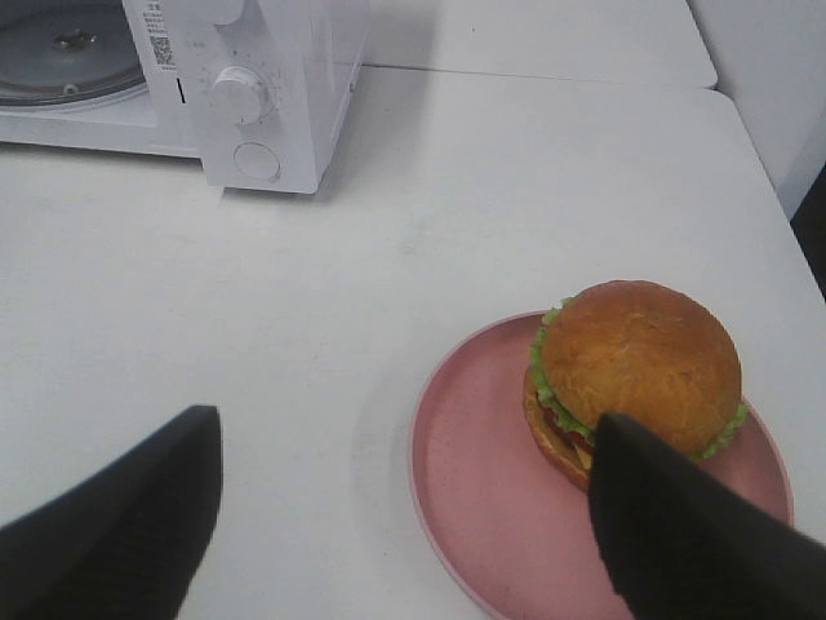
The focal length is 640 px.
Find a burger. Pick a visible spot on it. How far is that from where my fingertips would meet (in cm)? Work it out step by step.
Where the fingertips would meet: pixel (414, 453), depth ≈ 12.0 cm
Burger: pixel (635, 381), depth ≈ 31.6 cm
Ahead = object depth − fingertip depth = 31.6 − 12.0 = 19.6 cm
Right of the fingertips ≈ 10.8 cm
Down from the fingertips ≈ 1.5 cm
Straight-line distance = √(ahead² + right² + down²) = √(19.6² + 10.8² + 1.5²) = 22.4 cm
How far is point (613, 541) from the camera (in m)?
0.113
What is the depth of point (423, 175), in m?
0.578
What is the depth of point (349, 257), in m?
0.506
